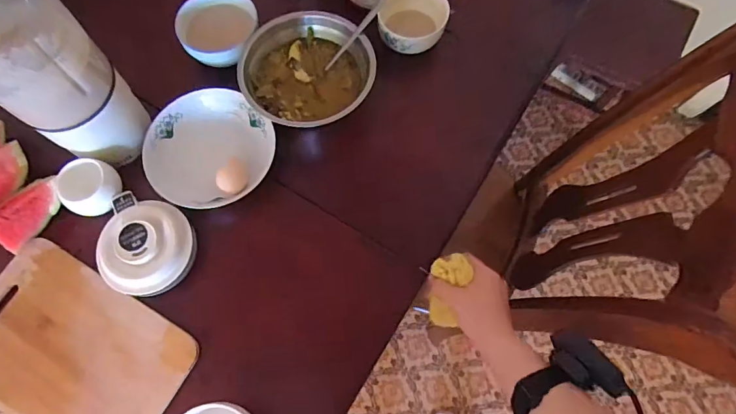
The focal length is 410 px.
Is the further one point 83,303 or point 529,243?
point 529,243

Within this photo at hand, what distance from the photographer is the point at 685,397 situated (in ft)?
1.325

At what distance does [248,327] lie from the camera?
53.7 centimetres

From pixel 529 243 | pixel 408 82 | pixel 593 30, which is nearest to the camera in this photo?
pixel 408 82

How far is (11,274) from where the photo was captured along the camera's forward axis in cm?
52.7

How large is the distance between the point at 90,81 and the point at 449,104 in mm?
531

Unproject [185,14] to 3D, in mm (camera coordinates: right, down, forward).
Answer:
(-279, -291, 616)

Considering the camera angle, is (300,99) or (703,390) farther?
(300,99)

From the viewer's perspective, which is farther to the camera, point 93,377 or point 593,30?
point 593,30

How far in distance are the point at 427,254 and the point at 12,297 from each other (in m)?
0.579

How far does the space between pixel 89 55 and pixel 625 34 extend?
121.6cm

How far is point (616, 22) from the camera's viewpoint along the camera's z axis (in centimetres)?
115.3

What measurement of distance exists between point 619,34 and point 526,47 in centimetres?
56.2

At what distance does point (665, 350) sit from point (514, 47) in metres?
0.540

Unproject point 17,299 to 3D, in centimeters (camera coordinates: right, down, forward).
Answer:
(-47.9, 12.7, 51.8)

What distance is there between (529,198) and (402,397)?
701mm

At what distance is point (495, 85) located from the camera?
760 millimetres

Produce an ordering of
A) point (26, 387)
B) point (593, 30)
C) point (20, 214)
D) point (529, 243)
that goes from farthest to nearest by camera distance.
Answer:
1. point (593, 30)
2. point (529, 243)
3. point (20, 214)
4. point (26, 387)

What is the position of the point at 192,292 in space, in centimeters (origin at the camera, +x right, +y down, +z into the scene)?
(-23.9, 11.6, 53.6)

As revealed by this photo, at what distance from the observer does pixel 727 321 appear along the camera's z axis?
15.53 inches

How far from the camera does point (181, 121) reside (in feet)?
2.012

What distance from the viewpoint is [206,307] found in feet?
1.750

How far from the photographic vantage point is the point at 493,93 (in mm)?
756
